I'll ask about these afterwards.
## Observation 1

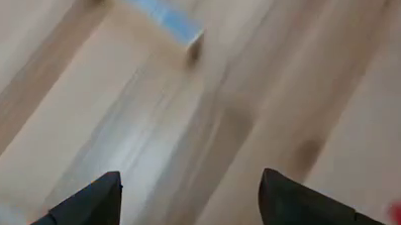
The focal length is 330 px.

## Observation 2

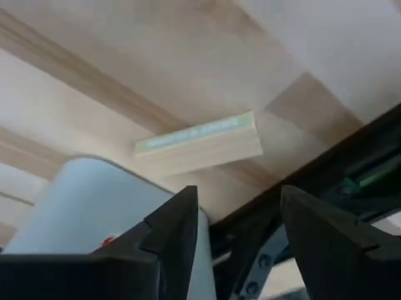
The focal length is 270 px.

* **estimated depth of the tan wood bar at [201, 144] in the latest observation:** 6.4 inches
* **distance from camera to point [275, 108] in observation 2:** 6.1 inches
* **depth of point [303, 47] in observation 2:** 5.0 inches
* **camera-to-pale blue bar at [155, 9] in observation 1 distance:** 8.3 inches
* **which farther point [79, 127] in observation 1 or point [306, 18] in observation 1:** Point [306, 18] in observation 1
